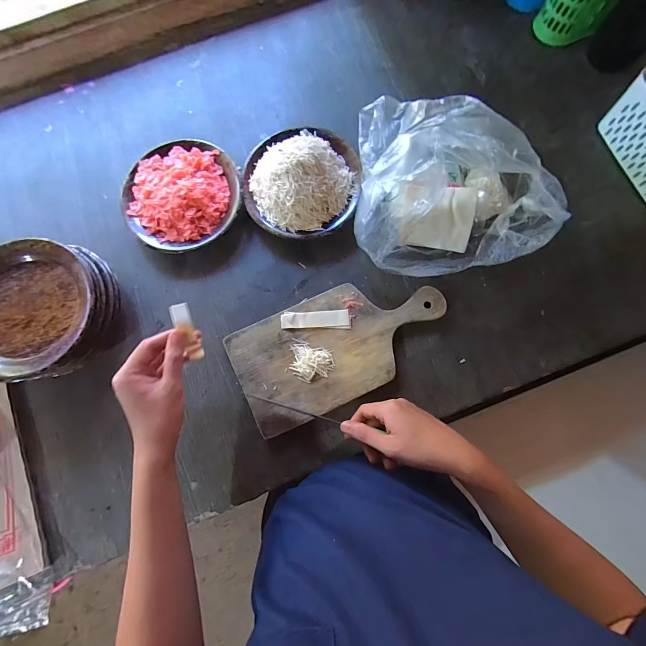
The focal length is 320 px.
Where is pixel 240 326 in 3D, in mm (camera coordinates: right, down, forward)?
(-125, 5, 493)

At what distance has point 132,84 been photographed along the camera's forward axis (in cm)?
57.6

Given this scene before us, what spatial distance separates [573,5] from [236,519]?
174.1 centimetres

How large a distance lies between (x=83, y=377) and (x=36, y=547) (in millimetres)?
225

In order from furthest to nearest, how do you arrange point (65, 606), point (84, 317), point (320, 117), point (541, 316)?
1. point (65, 606)
2. point (320, 117)
3. point (541, 316)
4. point (84, 317)

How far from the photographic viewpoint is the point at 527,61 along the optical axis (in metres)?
0.56

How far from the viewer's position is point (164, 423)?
1.171 ft

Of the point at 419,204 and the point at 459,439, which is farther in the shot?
the point at 419,204

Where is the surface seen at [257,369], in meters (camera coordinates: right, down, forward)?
(-0.095, 0.067, 0.469)

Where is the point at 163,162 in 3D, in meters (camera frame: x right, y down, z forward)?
(-0.251, -0.252, 0.510)

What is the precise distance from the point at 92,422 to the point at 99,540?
0.522 ft

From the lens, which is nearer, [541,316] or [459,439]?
[459,439]

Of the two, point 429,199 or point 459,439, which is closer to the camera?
point 459,439

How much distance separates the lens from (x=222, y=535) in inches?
52.83

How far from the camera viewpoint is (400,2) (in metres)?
0.59

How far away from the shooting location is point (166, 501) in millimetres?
348

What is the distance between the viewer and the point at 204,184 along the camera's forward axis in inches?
19.52

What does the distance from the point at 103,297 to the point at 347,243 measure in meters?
0.35

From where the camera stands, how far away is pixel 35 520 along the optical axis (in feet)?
1.45

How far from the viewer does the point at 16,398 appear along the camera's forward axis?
0.47 meters

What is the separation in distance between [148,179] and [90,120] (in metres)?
0.20

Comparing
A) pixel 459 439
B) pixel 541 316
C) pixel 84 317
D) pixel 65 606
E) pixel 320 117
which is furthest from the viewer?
pixel 65 606

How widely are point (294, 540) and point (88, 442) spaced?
0.34 m
